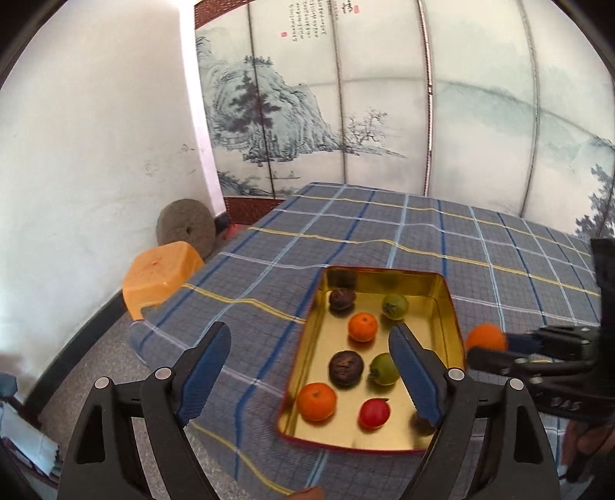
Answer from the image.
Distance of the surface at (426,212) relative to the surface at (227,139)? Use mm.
1412 mm

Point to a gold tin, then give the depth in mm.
(450,308), 253 mm

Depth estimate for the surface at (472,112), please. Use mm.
627 mm

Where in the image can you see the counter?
(384,231)

